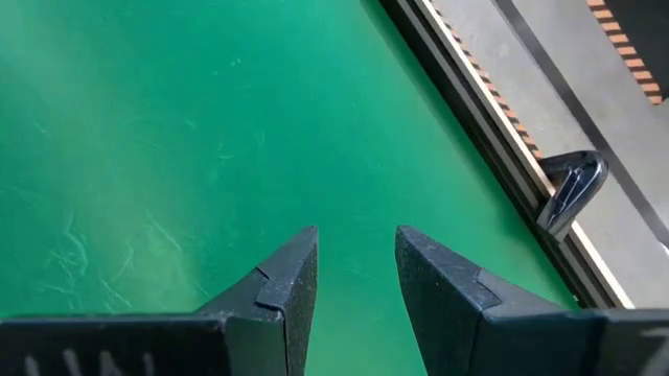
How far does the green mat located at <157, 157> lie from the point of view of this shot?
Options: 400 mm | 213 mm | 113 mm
213 mm
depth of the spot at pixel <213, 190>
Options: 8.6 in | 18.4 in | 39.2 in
8.6 in
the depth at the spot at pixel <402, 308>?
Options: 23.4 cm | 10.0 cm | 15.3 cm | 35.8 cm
23.4 cm
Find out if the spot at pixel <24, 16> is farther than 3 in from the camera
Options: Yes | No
Yes
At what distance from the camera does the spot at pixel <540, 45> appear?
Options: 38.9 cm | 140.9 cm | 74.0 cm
140.9 cm
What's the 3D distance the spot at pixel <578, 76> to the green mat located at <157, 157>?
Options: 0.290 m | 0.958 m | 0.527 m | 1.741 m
1.741 m
